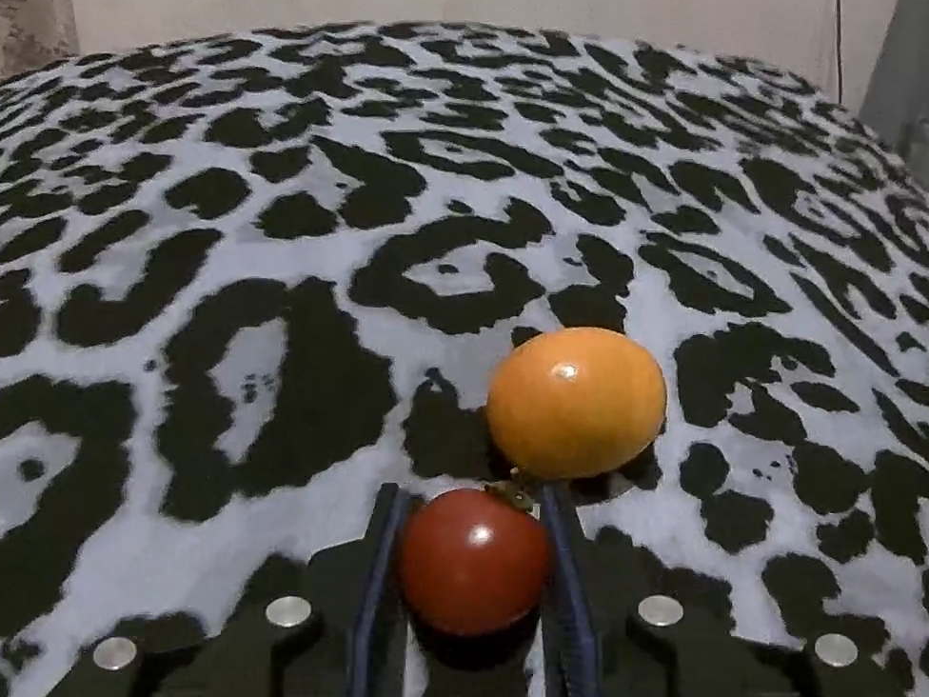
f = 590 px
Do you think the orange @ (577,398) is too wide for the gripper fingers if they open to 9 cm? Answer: nope
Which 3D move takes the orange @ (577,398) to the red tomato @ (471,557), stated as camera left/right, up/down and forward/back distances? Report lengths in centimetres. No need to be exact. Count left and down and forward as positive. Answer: [+2, +3, -3]
